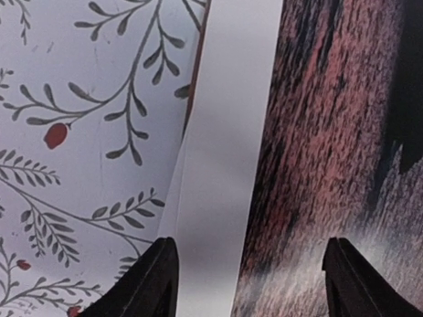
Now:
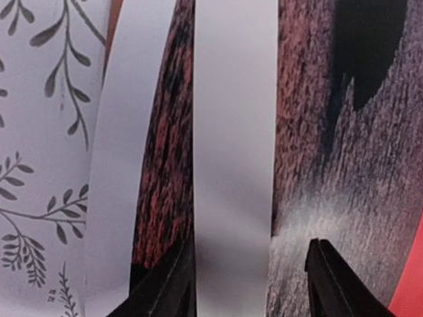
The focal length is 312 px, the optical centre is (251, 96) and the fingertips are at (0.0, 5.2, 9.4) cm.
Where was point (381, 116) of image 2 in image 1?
out of view
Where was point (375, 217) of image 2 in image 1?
[407, 268]
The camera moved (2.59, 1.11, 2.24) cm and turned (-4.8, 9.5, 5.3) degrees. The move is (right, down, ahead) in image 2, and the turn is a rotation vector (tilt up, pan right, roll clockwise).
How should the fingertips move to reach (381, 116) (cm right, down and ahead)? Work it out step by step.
Match in image 1: out of view, so can't triangulate
Estimated depth ≈ 12.0 cm
Right of the camera ≈ 5.3 cm
Down from the camera ≈ 0.8 cm
From the fingertips = (right, down, depth) − fingertips = (5.3, 0.8, 12.0) − (0.0, 5.2, 9.4) = (5.3, -4.4, 2.6) cm
Would closing now pinch that exact spot? no
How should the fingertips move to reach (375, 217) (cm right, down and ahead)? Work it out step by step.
Match in image 1: (407, 268)
Lens distortion: too large to triangulate
Estimated depth ≈ 12.4 cm
Right of the camera ≈ 5.5 cm
Down from the camera ≈ 5.4 cm
From the fingertips = (right, down, depth) − fingertips = (5.5, 5.4, 12.4) − (0.0, 5.2, 9.4) = (5.5, 0.2, 3.0) cm
Would closing now pinch that exact spot? no
